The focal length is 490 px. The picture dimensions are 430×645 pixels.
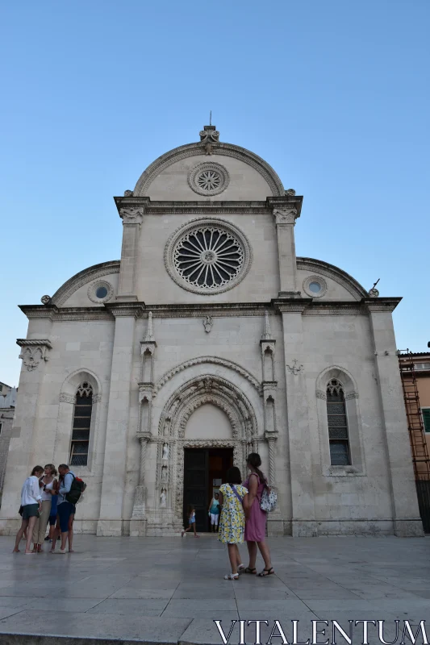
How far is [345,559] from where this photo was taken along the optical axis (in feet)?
34.5

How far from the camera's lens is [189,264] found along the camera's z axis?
22.3 meters

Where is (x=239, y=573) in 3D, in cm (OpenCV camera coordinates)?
(40, 416, 817)

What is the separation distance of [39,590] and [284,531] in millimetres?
12643

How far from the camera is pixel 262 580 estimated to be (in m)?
7.57

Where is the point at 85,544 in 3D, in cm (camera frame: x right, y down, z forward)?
(-372, 641, 1424)

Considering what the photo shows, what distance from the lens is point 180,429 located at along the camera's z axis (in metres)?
19.7

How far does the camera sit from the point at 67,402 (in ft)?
66.2

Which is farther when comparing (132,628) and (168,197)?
(168,197)

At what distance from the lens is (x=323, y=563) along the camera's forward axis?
385 inches

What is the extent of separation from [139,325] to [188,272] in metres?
3.38

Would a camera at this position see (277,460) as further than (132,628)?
Yes

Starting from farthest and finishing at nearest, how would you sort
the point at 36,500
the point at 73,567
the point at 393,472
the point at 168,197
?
the point at 168,197
the point at 393,472
the point at 36,500
the point at 73,567

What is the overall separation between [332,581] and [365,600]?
5.14 feet

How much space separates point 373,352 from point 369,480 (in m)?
5.03

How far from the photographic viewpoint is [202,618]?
5051mm

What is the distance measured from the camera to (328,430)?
64.0 feet

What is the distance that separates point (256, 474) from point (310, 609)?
123 inches

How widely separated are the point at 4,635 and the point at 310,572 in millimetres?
5586

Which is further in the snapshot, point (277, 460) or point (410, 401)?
point (410, 401)

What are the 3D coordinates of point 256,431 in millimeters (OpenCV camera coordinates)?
(1572, 4176, 18859)

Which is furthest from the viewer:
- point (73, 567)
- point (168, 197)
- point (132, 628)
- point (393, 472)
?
point (168, 197)

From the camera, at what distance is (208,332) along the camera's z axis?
2042 centimetres
